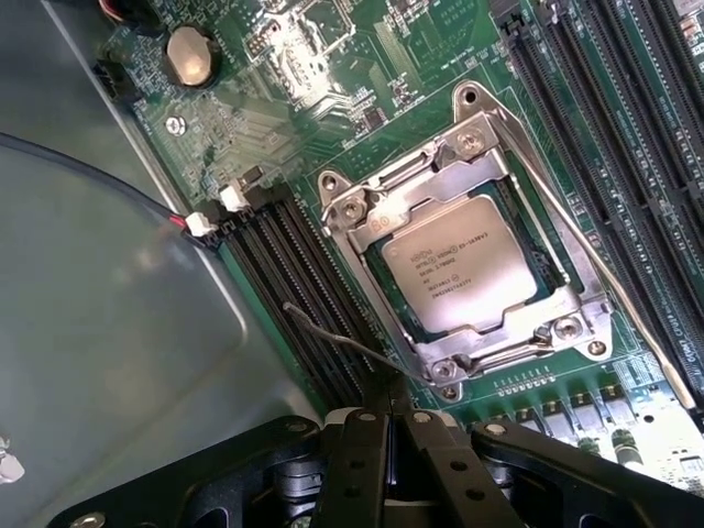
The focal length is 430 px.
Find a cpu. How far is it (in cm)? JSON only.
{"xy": [466, 267], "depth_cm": 14.7}
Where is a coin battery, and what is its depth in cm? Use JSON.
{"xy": [189, 56], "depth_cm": 16.0}
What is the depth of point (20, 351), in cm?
11.6
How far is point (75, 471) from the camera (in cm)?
11.5
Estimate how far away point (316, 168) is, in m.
0.16
